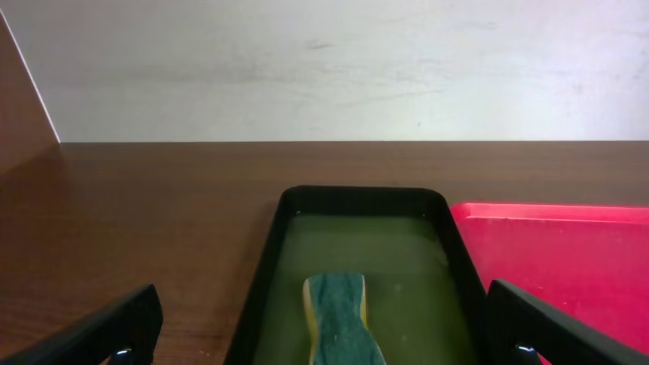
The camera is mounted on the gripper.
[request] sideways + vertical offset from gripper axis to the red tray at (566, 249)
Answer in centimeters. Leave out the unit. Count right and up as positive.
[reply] 25.9, -14.7
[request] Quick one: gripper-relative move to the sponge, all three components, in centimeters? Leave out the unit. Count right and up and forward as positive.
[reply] 1.3, -13.3, 8.8
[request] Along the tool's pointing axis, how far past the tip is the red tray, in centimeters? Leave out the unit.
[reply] 21.4
